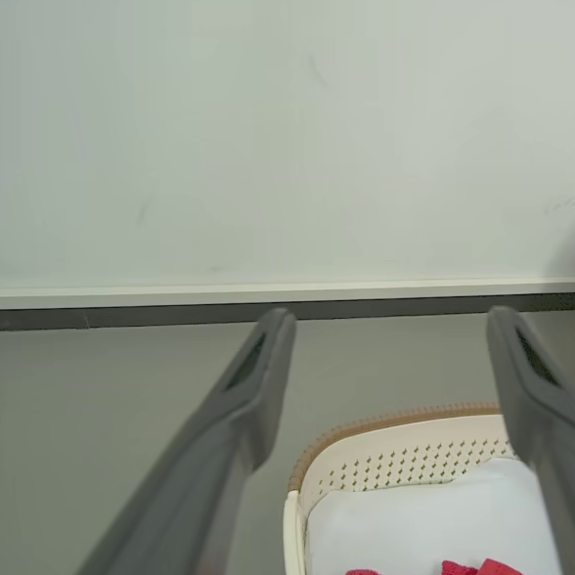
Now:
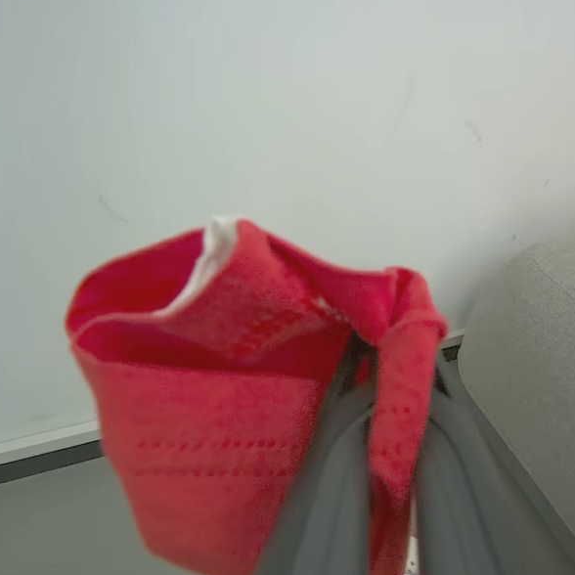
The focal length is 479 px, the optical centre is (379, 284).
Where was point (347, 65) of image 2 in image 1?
out of view
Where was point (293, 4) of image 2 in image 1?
out of view
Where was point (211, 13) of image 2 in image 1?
out of view
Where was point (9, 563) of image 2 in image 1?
[172, 386]
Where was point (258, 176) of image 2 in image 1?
[449, 62]
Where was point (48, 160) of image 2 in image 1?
[278, 15]
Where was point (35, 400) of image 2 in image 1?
[215, 252]
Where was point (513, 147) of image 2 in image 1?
out of view
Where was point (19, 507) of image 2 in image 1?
[183, 346]
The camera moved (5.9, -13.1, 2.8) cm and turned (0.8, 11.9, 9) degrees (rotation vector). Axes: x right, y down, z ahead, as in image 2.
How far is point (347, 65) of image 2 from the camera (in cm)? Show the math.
Same point in image 1: out of view, so can't triangulate
Estimated depth ≈ 50.2 cm
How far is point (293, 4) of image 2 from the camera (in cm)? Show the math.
Same point in image 1: out of view, so can't triangulate
Estimated depth ≈ 44.7 cm
